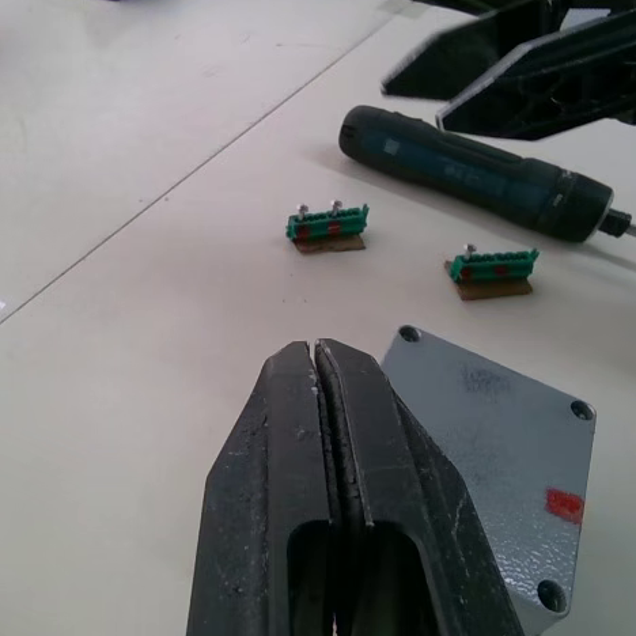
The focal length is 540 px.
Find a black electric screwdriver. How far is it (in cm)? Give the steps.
Location: (466, 174)
Edges: (508, 219), (529, 160)
Size in the image = sqrt((529 - 508)^2 + (219 - 160)^2) = 63 px
True size: about 3.5 cm
Depth = focal length * true size / size in the image = 540 * 3.5 / 63 = 30.0 cm
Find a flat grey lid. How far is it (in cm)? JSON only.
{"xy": [491, 424], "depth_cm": 16.6}
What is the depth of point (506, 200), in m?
0.31
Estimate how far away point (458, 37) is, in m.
0.22
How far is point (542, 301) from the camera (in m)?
0.29
